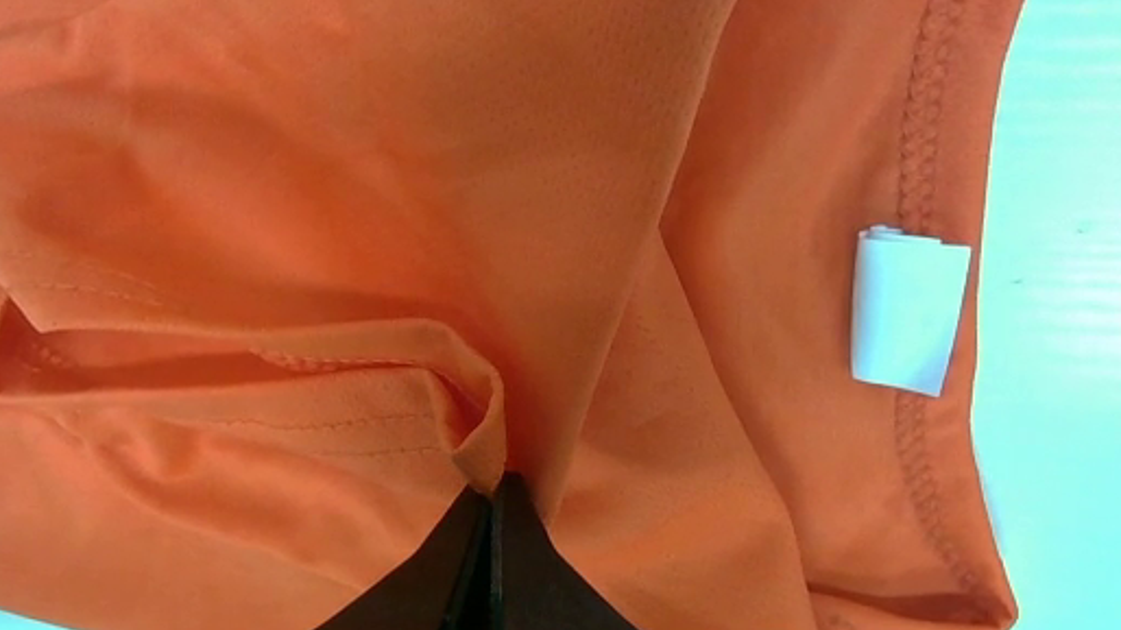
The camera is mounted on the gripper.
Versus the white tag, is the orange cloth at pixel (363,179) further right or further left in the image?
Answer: Left
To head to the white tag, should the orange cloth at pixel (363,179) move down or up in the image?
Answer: Down
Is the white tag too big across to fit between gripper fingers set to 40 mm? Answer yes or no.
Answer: No
